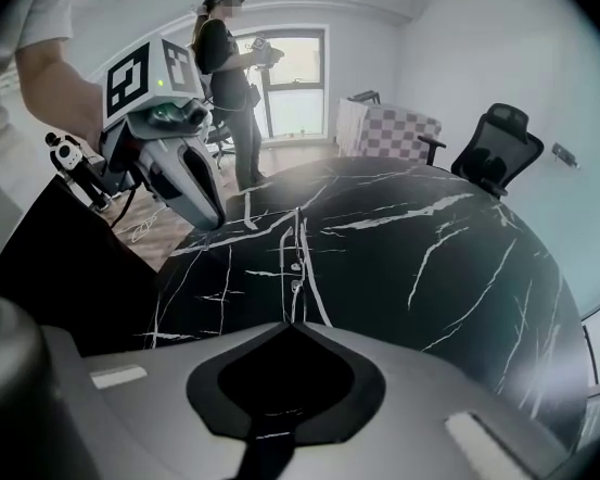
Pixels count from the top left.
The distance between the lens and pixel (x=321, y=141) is 260.0 centimetres.
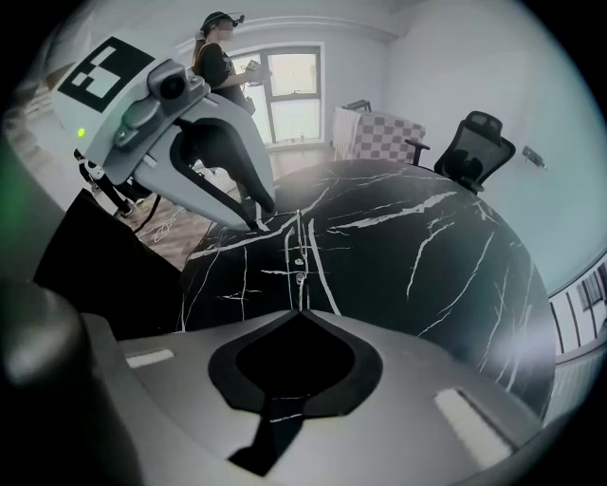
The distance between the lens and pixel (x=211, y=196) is 9.0 centimetres.
